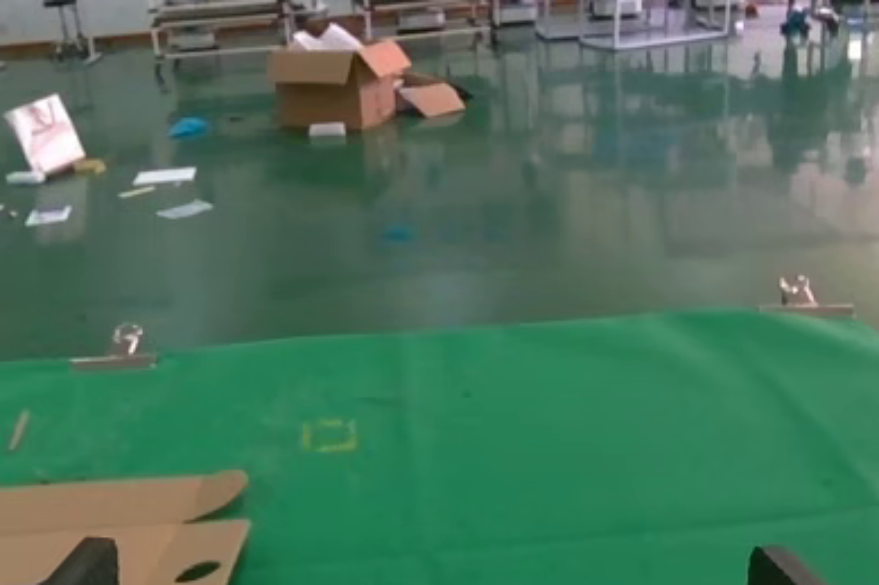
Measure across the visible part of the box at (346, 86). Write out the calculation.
True size ≈ 60.0 cm
Edges: (276, 93), (393, 83)
Size in pixels = √((393 − 276)² + (93 − 83)²) = 117 px
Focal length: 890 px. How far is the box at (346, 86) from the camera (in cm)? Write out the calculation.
Distance = focal length × true size / size in pixels = 890 × 60.0 / 117 = 456.4 cm
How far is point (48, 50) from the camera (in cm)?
705.8
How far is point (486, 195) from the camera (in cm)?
369.8
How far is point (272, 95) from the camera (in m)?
5.671
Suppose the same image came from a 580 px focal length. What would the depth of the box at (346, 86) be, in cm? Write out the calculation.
Distance = focal length × true size / size in pixels = 580 × 60.0 / 117 = 297.4 cm
